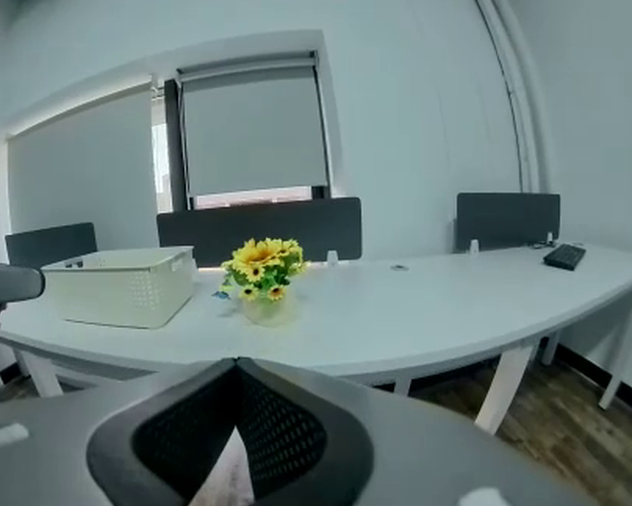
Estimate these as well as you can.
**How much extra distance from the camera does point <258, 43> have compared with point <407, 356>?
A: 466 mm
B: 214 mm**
A

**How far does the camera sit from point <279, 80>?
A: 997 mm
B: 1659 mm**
A

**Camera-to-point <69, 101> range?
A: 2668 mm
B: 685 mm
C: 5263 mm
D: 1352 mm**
B

